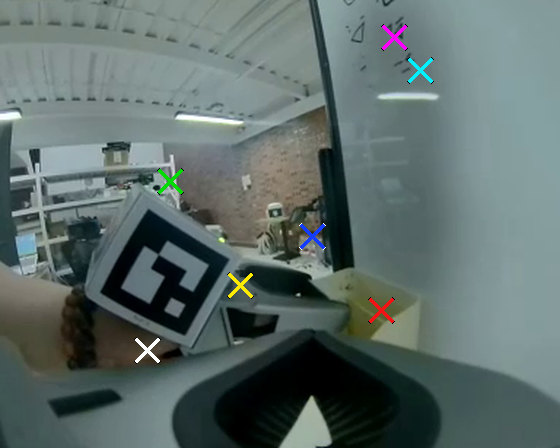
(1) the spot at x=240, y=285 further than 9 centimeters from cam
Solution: yes
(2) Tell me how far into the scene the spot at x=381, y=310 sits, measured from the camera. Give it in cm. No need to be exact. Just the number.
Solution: 22
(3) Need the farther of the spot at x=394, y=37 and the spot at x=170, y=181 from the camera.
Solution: spot at x=170, y=181
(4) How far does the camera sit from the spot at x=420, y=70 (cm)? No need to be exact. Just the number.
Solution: 13
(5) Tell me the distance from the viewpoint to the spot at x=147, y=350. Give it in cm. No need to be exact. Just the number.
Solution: 13
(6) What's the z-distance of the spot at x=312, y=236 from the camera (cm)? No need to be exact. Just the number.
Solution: 336
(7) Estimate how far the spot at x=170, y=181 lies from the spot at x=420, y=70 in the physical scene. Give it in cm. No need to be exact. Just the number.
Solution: 394
